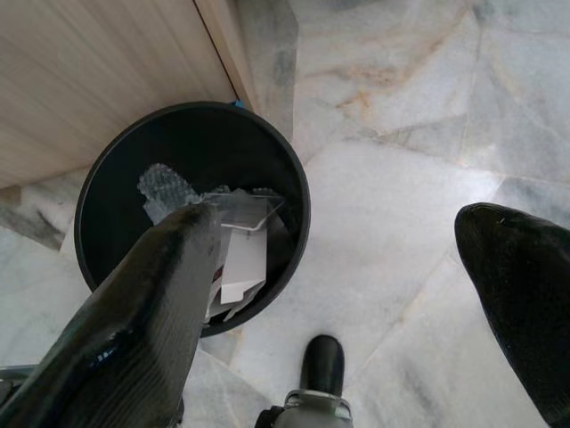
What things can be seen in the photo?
Bin with rubbish, wooden panel, marble floor, gripper fingers, dark rounded object with metal fitting
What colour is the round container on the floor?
Black
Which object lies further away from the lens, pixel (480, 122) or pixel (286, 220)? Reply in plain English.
The farther one is pixel (480, 122).
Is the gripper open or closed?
The gripper is open.
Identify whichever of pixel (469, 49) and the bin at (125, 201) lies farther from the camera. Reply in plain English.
Pixel (469, 49) is further.
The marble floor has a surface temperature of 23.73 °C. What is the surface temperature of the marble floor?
The marble floor's surface temperature is 23.73 °C.
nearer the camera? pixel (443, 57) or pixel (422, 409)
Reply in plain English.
Pixel (422, 409) is the nearer one.
